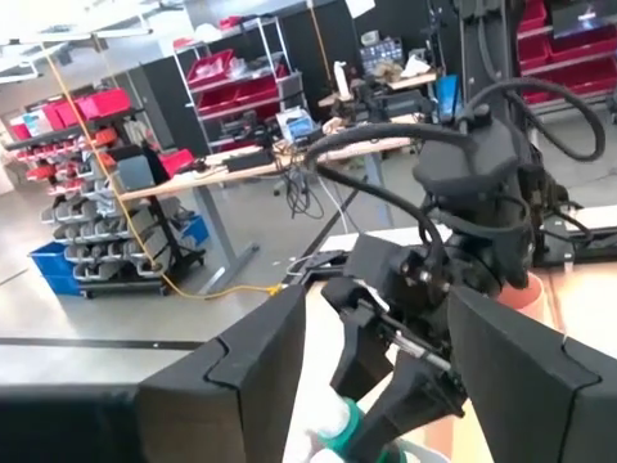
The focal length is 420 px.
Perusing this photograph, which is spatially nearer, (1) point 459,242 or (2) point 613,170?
(1) point 459,242

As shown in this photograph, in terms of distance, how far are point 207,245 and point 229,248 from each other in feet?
1.642

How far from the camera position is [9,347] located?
299.8cm

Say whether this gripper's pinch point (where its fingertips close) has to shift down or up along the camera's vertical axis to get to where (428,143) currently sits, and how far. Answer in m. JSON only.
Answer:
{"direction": "up", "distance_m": 0.081}

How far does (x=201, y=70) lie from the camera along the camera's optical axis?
508.9 centimetres

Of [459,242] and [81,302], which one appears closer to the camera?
[459,242]

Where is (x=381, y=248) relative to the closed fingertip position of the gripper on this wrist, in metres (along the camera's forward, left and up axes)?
(0.158, -0.028, 0.009)

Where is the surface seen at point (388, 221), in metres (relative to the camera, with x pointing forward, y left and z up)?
(2.671, -0.524, 0.063)

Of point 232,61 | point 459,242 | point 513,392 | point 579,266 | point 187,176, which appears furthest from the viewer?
point 232,61

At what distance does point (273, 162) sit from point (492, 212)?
6.601ft

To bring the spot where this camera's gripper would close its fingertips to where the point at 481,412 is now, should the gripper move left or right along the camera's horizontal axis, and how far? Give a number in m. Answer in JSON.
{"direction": "right", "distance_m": 0.017}

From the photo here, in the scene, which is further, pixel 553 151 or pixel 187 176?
pixel 553 151

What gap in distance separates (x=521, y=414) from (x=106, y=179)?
297.0cm

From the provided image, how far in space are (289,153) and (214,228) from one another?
3.423ft

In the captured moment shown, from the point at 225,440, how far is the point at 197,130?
5.631 m

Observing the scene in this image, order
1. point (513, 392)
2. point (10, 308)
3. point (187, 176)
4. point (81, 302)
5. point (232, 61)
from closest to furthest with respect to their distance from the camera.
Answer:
point (513, 392)
point (187, 176)
point (81, 302)
point (10, 308)
point (232, 61)

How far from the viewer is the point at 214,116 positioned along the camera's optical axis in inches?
203.45

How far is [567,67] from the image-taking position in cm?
378.4

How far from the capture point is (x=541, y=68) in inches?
152.15

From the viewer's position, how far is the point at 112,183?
2579 mm

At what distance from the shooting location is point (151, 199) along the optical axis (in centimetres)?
297.2

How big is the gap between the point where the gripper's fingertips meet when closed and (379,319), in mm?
206

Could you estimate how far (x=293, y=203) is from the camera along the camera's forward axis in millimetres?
3802

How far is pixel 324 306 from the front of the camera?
68.1cm

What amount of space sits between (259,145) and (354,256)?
2.236 m

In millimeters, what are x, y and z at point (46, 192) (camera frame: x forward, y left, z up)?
(3313, 1984, 298)

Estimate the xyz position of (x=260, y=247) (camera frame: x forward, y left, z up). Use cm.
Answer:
(336.2, 37.7, -12.8)
